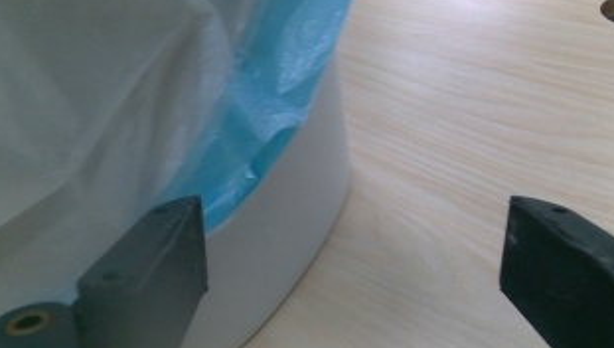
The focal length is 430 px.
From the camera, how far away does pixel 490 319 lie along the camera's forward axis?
0.196m

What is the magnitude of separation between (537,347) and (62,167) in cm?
19.8

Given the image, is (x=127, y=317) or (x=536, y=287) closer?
(x=127, y=317)

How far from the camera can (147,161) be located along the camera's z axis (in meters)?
0.124

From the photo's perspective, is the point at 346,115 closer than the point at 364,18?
Yes

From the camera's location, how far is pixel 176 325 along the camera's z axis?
8.1 cm

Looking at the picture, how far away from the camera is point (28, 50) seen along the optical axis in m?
0.104

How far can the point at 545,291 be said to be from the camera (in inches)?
3.29

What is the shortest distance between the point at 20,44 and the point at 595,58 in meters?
0.332

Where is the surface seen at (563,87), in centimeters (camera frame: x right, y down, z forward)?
(16.9, -5.7, 28.1)

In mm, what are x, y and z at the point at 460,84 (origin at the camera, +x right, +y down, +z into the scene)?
(109, -63, 303)

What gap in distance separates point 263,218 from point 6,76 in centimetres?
10.4

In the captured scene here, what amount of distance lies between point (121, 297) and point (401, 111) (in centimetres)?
25.8

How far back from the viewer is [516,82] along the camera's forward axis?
0.964 feet

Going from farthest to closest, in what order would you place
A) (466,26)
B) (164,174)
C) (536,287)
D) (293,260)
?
(466,26) → (293,260) → (164,174) → (536,287)

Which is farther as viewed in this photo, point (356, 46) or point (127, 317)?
point (356, 46)

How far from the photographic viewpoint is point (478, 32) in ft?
1.119

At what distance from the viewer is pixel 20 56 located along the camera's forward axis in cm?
10.3

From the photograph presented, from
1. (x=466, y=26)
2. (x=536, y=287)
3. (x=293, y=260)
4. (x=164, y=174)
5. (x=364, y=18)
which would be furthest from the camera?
(x=364, y=18)

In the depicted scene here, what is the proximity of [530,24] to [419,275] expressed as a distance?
235mm

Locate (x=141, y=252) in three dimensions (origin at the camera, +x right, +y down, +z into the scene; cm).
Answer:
(-2.9, 1.4, 7.4)

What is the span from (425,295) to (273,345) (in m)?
0.079

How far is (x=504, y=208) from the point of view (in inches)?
9.09
